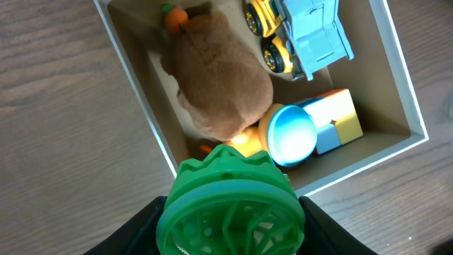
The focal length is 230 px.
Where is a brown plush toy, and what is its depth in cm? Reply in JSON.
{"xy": [221, 81], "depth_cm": 17.5}
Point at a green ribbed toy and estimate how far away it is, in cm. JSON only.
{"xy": [230, 205], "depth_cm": 7.1}
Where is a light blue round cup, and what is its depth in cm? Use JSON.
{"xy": [291, 134], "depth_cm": 19.1}
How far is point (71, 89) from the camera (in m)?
0.246
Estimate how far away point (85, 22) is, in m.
0.240
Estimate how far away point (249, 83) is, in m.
0.179
